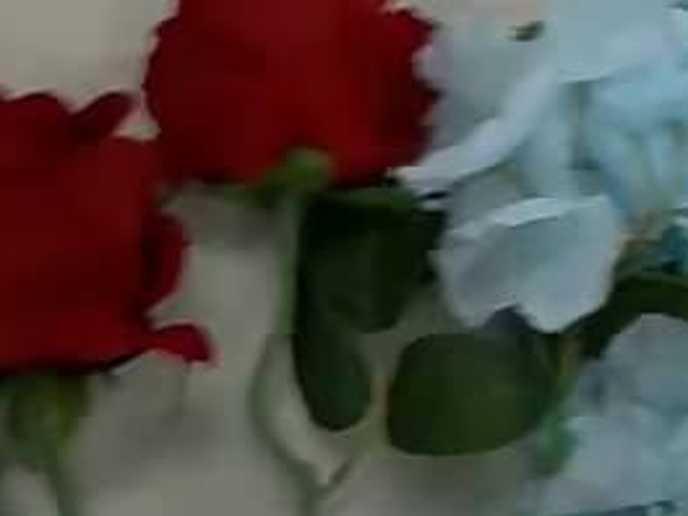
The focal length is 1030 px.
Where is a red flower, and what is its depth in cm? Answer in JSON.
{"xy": [246, 63], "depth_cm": 26.3}
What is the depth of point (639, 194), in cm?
27.5
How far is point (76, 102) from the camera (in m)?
0.297
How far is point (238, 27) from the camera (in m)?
0.264
